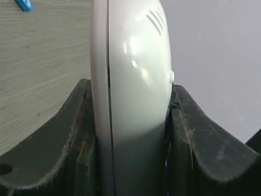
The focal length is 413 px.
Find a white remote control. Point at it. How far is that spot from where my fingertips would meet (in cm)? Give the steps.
Where the fingertips would meet: at (134, 93), depth ≈ 14.9 cm
White remote control: at (130, 41), depth ≈ 9.7 cm
Forward = object depth − fingertip depth = 9.7 − 14.9 = -5.2 cm
Right of the fingertips ≈ 0.0 cm
Down from the fingertips ≈ -1.9 cm
Straight-line distance = √(forward² + right² + down²) = √((-5.2)² + 0.0² + (-1.9)²) = 5.5 cm
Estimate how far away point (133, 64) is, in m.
0.10
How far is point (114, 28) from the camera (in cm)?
9.7
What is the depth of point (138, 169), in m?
0.10
